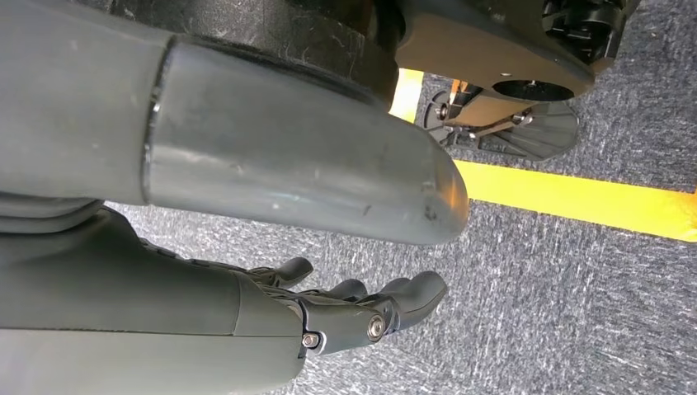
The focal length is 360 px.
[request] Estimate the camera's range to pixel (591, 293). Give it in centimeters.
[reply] 45.3
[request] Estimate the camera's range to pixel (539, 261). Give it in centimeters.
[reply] 48.5
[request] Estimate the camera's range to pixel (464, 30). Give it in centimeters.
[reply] 13.5
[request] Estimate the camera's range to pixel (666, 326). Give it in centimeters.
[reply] 41.4
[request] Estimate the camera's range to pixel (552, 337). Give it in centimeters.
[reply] 47.6
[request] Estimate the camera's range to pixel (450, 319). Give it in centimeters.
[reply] 55.1
